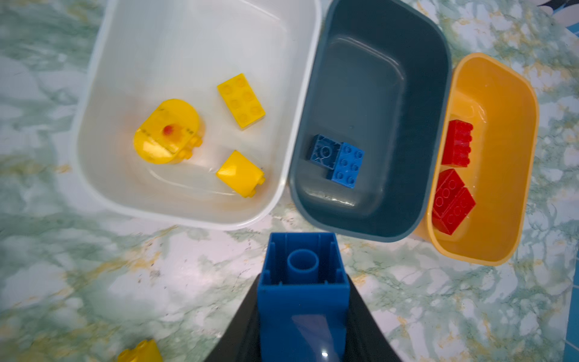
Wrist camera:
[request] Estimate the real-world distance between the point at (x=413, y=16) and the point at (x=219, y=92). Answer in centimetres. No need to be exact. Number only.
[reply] 23
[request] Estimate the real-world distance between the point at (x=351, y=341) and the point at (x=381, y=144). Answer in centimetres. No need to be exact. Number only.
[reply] 25
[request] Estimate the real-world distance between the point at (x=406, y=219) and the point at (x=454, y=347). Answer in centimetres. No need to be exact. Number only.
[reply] 26
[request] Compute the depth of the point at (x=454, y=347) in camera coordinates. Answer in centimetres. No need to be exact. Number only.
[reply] 33
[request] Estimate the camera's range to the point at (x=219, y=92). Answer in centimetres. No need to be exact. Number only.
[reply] 21
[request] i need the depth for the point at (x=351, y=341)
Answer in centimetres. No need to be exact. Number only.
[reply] 7
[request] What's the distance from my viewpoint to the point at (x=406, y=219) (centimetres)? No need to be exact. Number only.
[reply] 24
